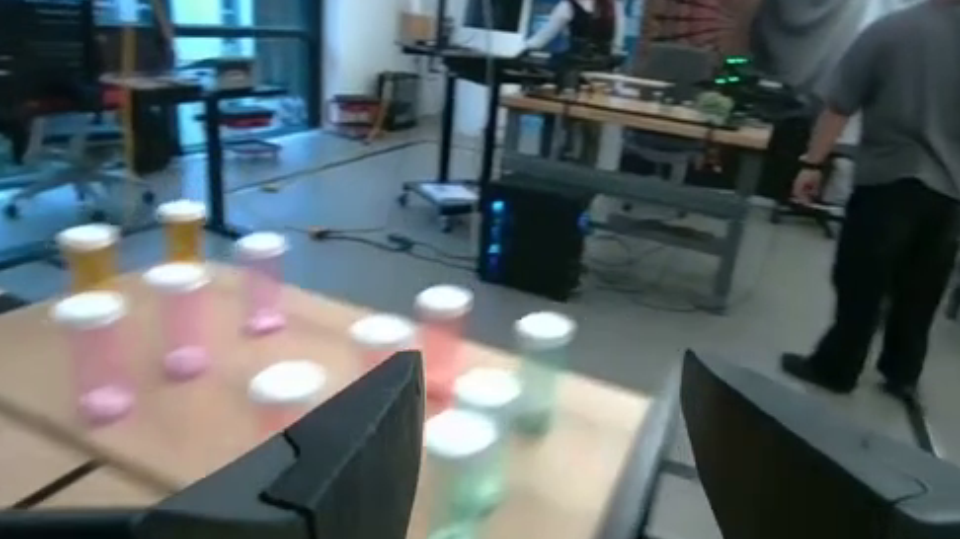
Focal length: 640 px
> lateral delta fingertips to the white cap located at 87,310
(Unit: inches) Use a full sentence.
Lining my fingers up with the white cap located at 87,310 takes a sideways move of 8.1 in left.
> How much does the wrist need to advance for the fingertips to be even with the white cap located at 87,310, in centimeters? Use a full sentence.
Ignoring sideways offset, the white cap located at 87,310 is ahead of the fingertips along the gripper's pointing direction by 17.5 cm.
